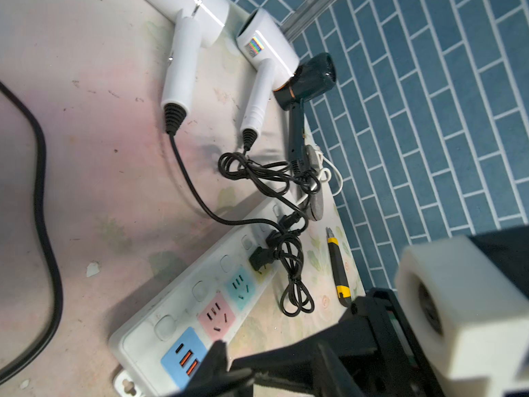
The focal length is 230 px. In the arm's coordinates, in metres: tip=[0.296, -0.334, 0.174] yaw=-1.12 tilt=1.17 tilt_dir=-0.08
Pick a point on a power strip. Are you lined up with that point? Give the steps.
Power strip: at (199, 311)
Spot straight below the gripper: (270, 343)
Error right in the picture ≈ 0.048 m (measured parallel to the ground, though from here the point appears left of the landing spot)
Error up in the picture ≈ 0.020 m
Picture right, in the arm's axes = (cos(yaw), sin(yaw)) = (cos(-1.12), sin(-1.12)) = (0.436, -0.900)
Picture up, in the arm's axes = (-sin(yaw), cos(yaw)) = (0.900, 0.436)
Move = error right × picture right + error up × picture up = 0.048 × (0.436, -0.900) + 0.020 × (0.900, 0.436) = (0.039, -0.034) m
New position = tip + move = (0.296, -0.334) + (0.039, -0.034) = (0.335, -0.368) m
Distance to move = √(0.039² + (-0.034)²) = 0.052 m
Lined up (within 0.02 m)? 0.052 ≥ 0.02, so no
